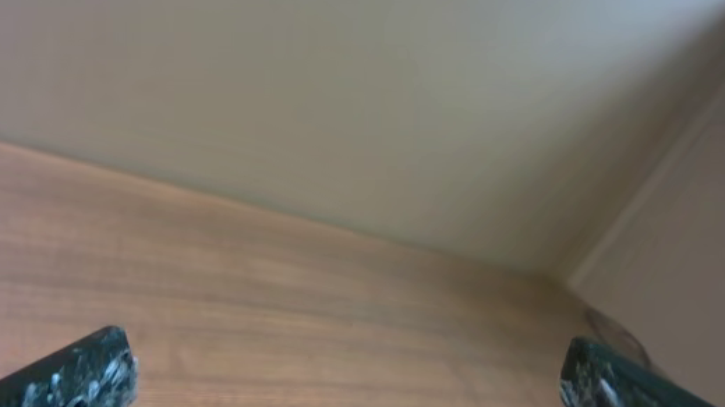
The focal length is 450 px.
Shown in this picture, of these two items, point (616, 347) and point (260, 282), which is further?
point (616, 347)

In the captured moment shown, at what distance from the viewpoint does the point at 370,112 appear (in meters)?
0.690

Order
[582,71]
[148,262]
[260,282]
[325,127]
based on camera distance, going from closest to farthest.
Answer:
1. [148,262]
2. [260,282]
3. [325,127]
4. [582,71]

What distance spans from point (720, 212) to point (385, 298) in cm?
71.5

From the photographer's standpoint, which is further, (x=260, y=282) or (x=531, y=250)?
(x=531, y=250)

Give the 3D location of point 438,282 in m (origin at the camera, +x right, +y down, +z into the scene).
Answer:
(0.126, 0.131, 0.759)

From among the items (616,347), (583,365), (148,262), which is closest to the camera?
(583,365)

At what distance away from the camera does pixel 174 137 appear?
0.607 meters

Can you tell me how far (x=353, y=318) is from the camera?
554 mm

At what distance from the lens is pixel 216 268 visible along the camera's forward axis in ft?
1.681

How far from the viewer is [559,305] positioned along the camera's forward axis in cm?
93.9

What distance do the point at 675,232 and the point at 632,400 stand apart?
1050 mm

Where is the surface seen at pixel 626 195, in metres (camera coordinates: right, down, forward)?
(0.590, -0.018, 1.015)

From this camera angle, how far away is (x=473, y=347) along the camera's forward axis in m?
0.627

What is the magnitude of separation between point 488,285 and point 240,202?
484mm

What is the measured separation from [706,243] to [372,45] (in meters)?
0.766

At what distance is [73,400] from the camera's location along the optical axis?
0.250 ft

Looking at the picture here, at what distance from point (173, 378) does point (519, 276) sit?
790 millimetres

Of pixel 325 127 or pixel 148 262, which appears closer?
pixel 148 262

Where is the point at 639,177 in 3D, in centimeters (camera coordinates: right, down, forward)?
(61.2, -5.8, 100.5)

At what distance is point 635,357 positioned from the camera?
2.918ft

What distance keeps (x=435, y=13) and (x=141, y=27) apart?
391 millimetres

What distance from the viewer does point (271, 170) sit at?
0.685m
